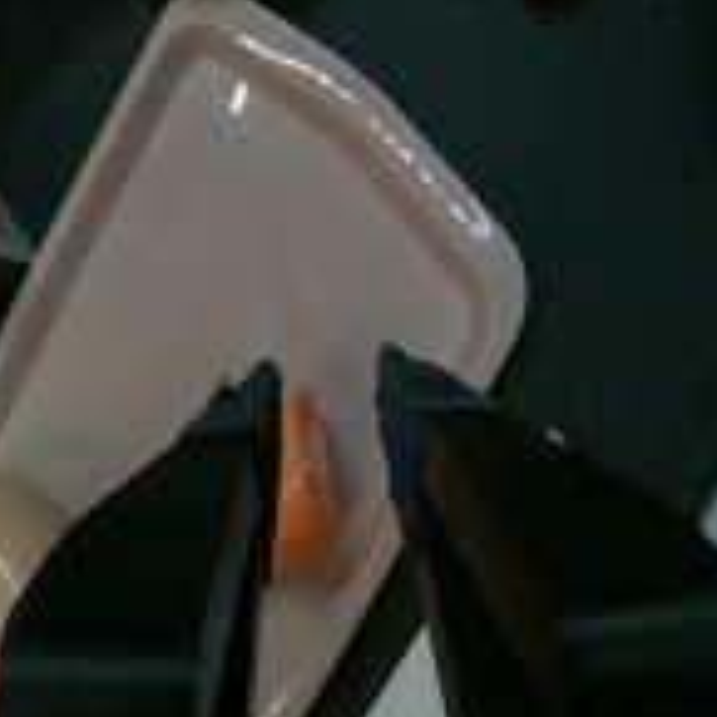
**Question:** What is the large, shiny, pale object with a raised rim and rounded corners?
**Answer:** A tray

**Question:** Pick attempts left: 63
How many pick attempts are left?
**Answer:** 63 pick attempts

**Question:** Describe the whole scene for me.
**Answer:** Two dark gripper fingers reach in from the bottom of the view, on either side of a shiny orange object on a pale pinkish tray. The tray rests on a dark surface, and part of a rounded cream-coloured object shows at the left edge. The picture is dim and a little blurry.

**Question:** What's the distance from my viewpoint to the pink tray at [244, 289]? Measure in millimetres.
**Answer:** 278 millimeters

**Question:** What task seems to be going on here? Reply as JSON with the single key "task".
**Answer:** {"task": "picking up or placing an orange object on a tray"}

**Question:** For this image, determine the depth of point [482, 210]. Measure in millimetres.
**Answer:** 250 millimeters

**Question:** what depth is point [56, 175] at
Measure in millimetres.
**Answer:** 301 millimeters

